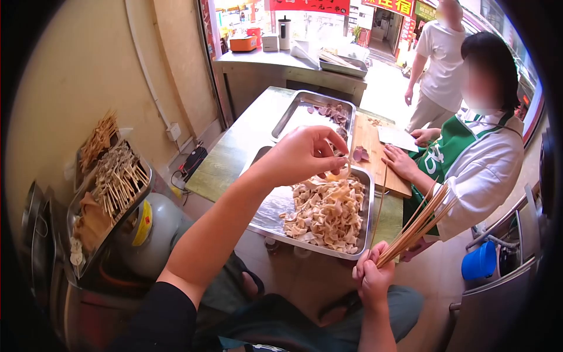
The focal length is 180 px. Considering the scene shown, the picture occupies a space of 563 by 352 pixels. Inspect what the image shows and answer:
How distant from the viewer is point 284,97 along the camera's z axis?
77.1 cm

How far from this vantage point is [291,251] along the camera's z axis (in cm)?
81.5

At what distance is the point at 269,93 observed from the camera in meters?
0.805

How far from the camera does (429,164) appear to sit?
461mm

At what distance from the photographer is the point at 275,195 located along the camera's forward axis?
0.477m

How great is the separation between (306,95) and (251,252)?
2.783ft

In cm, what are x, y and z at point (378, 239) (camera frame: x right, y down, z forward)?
(25.6, 17.2, 39.2)

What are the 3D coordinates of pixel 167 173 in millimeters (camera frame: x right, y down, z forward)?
(-688, 2, 960)

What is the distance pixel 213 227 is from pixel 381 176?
497 mm

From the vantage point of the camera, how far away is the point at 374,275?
9.76 inches

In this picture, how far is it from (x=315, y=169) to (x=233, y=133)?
0.470 m

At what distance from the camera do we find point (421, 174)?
414 millimetres

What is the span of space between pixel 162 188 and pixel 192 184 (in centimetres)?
33.3

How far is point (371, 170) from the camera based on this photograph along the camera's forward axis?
50.8 centimetres

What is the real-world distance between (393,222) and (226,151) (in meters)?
0.563

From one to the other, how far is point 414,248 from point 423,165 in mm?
426

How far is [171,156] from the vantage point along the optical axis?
3.436 ft

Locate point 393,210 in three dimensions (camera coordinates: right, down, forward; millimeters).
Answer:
(339, 109, 446)
